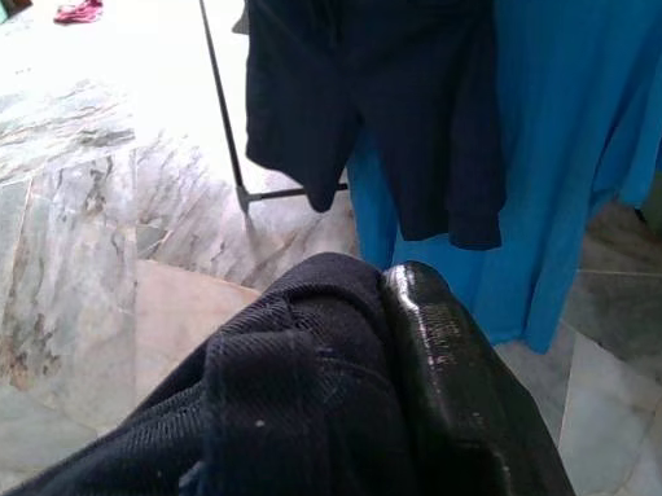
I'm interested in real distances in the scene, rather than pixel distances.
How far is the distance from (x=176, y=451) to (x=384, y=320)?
0.115 ft

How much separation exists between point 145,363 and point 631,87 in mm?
904

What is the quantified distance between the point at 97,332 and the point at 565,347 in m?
0.912

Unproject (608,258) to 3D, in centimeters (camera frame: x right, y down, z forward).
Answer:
(54.7, 2.1, 104.3)

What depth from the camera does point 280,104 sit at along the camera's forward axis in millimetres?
747

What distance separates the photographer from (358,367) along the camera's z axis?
6.5 cm

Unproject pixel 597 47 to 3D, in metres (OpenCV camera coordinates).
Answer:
(0.266, -0.200, 0.533)

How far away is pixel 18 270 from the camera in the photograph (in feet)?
3.999

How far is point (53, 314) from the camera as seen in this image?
1.121 m

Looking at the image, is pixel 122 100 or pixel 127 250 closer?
pixel 127 250

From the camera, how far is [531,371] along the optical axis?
91.8cm

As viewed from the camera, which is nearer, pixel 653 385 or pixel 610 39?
pixel 610 39

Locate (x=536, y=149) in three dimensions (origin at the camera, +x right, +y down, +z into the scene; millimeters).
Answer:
(241, -115, 623)

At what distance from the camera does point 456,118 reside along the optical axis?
57.8cm

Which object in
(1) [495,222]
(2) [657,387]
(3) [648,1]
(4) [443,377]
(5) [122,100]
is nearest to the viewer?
(4) [443,377]

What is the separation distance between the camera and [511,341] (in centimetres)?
94.7

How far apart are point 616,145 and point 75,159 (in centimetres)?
136.7

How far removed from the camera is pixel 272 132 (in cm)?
79.1

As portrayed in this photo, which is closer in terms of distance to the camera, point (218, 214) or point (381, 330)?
point (381, 330)

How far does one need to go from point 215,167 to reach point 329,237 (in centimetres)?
40.7

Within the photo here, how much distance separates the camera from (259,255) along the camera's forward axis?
1.163m

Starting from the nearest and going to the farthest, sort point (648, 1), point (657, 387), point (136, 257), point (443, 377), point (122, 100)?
point (443, 377), point (648, 1), point (657, 387), point (136, 257), point (122, 100)

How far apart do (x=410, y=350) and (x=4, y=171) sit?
5.619ft
